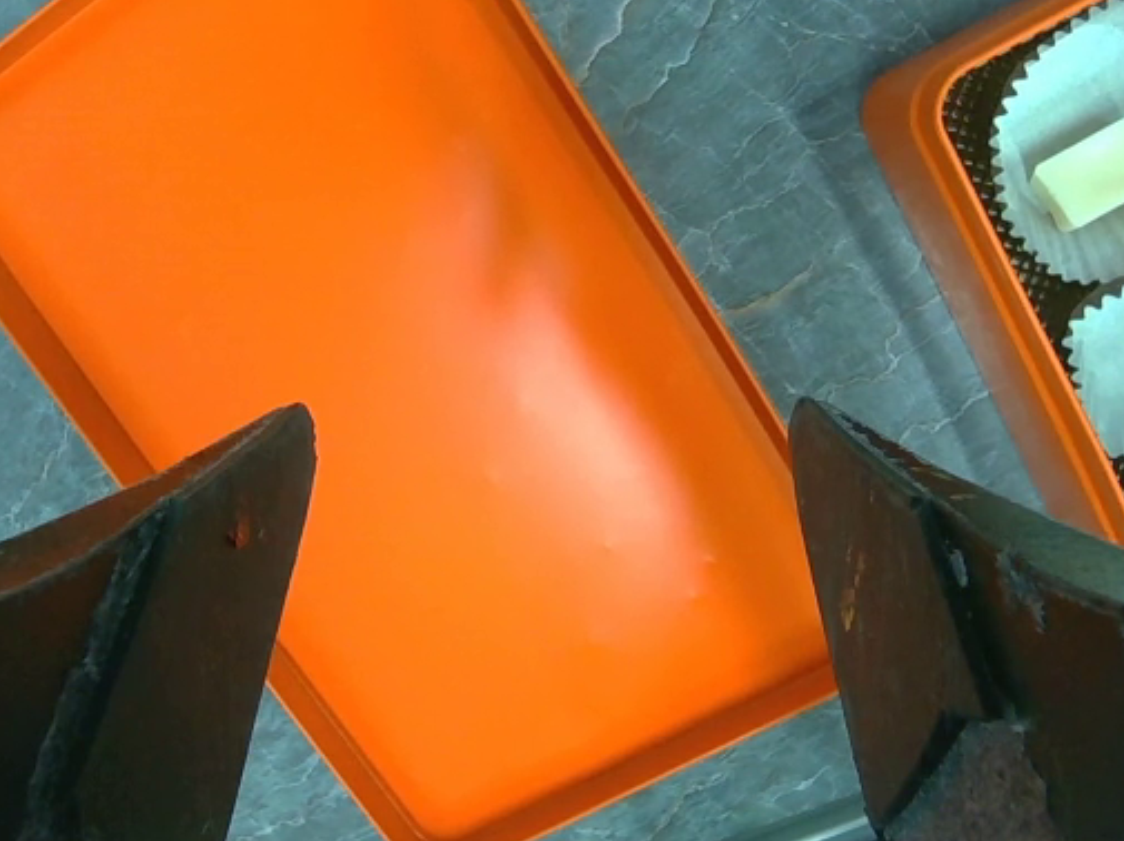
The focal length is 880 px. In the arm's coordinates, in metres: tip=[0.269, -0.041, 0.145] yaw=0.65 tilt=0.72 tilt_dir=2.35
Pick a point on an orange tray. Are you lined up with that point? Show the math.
Orange tray: at (288, 163)
Going straight down, the gripper lands at: (602, 300)
Gap right in the image ~ -0.101 m
Gap up in the image ~ 0.044 m
Image right, in the arm's axes = (cos(yaw), sin(yaw)) = (cos(0.65), sin(0.65)) = (0.796, 0.605)
Image up, in the arm's axes = (-sin(yaw), cos(yaw)) = (-0.605, 0.796)
Move = gap right * image right + gap up * image up = -0.101 * (0.796, 0.605) + 0.044 * (-0.605, 0.796) = (-0.107, -0.026) m
New position = tip + move = (0.269, -0.041) + (-0.107, -0.026) = (0.162, -0.067) m
Distance to move = sqrt((-0.107)**2 + (-0.026)**2) = 0.110 m
Lined up (within 0.02 m)? 0.110 >= 0.02, so no
